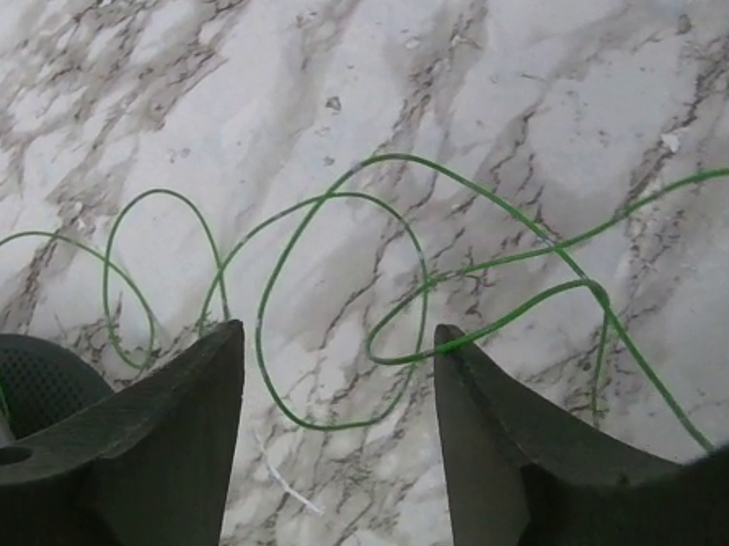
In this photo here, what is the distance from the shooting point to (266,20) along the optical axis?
291 mm

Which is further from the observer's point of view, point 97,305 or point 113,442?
point 97,305

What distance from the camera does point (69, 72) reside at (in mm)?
328

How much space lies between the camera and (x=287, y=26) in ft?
0.938

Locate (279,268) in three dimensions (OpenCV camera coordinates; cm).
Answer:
(-3.6, -0.2, 27.1)

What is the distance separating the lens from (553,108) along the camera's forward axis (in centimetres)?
24.1

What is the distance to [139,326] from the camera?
0.291 m

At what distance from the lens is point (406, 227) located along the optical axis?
25.4cm

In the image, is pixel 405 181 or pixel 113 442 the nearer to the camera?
pixel 113 442

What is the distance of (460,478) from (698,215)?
157 millimetres

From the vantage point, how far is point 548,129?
0.788 feet

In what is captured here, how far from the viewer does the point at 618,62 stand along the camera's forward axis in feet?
0.770

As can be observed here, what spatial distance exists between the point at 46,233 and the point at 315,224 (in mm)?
146

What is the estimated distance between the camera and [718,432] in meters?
0.208

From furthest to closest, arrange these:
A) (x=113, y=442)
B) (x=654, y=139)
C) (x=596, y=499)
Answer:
(x=654, y=139) > (x=113, y=442) > (x=596, y=499)

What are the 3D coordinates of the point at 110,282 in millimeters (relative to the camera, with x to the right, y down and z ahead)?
(-120, 4, 300)

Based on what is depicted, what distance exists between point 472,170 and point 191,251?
0.129 metres

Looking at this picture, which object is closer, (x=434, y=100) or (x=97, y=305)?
(x=434, y=100)

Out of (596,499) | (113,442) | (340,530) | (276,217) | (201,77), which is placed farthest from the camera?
(201,77)

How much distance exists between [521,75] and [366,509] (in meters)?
0.177

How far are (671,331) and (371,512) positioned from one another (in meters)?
0.127

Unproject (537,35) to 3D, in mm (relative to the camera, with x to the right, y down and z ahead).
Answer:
(68, -93, 247)

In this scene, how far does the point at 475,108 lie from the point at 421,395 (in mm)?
114
